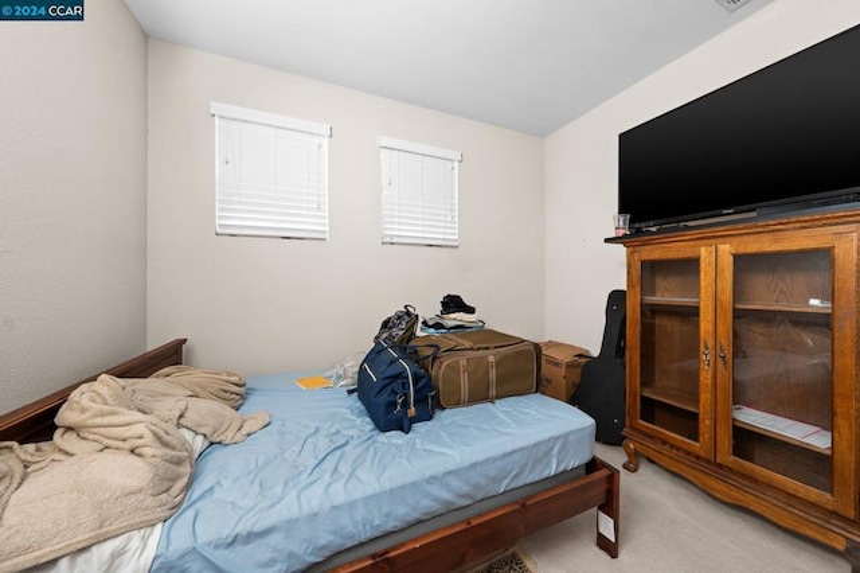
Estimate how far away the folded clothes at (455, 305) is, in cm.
243.0
